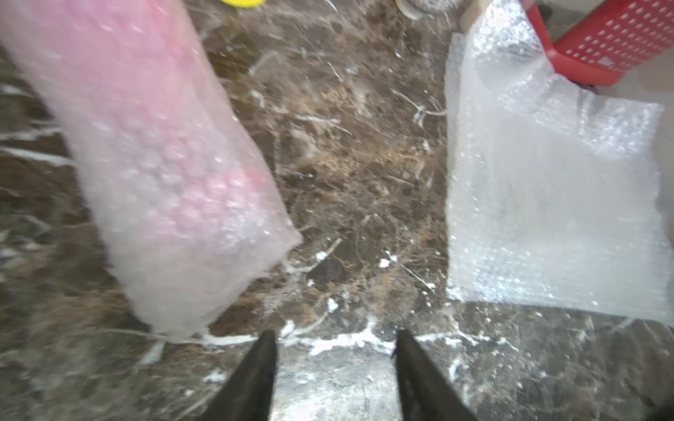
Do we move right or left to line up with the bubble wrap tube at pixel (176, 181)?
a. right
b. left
b.
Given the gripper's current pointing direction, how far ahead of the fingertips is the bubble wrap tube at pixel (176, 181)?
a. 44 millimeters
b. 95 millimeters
a.
